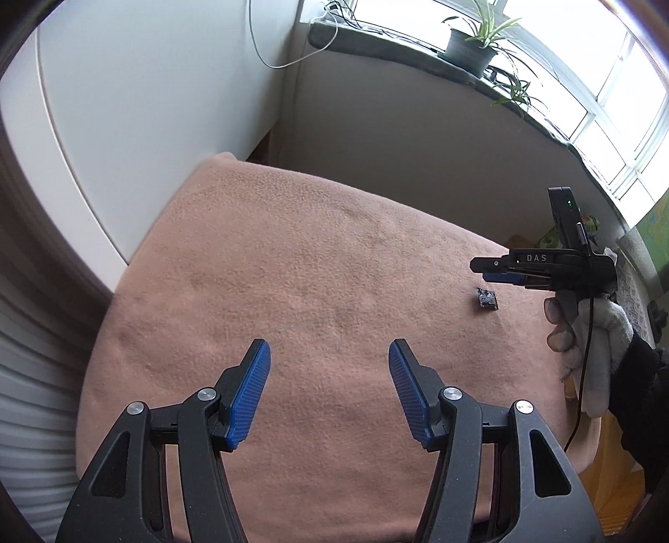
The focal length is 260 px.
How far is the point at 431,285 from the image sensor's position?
29.3cm

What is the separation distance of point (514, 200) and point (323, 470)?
967 millimetres

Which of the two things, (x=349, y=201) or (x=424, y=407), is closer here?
(x=424, y=407)

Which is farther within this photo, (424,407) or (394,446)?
(394,446)

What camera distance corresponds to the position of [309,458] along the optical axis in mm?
175

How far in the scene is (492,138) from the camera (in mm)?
560

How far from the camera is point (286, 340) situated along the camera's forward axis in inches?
8.85

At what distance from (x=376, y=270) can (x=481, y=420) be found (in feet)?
0.760

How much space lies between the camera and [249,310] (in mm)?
231

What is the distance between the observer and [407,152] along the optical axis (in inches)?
26.86

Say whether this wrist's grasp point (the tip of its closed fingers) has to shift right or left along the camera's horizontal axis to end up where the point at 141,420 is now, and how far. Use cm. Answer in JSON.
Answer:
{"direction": "left", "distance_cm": 5.9}

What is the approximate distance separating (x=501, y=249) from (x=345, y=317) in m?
0.314

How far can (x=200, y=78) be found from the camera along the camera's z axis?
0.740ft

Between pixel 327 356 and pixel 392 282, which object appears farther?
pixel 392 282

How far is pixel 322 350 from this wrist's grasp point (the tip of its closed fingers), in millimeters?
102

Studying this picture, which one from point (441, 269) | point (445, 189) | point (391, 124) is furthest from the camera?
point (445, 189)

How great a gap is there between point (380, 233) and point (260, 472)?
28.7 centimetres

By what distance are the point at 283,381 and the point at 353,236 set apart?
0.181m

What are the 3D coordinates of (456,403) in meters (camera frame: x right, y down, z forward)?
(0.040, 0.040, 0.068)

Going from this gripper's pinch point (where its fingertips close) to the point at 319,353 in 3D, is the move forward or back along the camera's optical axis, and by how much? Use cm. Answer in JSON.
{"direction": "forward", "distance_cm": 9.5}

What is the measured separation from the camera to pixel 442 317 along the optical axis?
274mm

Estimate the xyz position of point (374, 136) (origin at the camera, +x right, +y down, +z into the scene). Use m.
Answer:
(0.130, -0.410, 0.661)

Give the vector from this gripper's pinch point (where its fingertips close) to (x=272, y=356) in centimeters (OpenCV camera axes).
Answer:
(-5.0, 3.4, 8.4)

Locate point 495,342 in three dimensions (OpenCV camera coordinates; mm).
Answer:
(212, 83, 273)

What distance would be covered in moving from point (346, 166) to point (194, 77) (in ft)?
1.994

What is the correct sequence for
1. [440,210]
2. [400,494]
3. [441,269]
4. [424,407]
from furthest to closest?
[440,210] → [441,269] → [400,494] → [424,407]

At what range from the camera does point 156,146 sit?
0.214m
